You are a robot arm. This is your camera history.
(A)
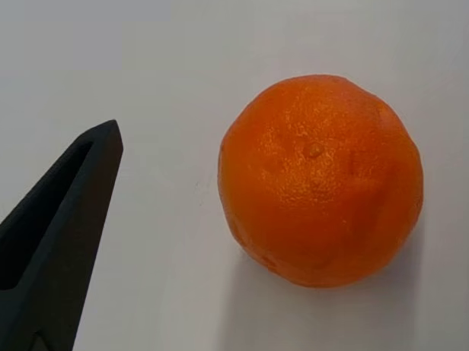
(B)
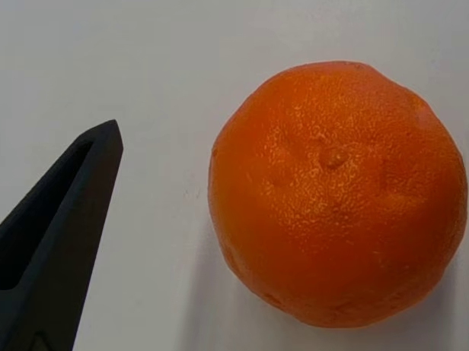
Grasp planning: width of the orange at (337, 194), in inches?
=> 2.7
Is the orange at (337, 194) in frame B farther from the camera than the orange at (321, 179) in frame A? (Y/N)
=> N.
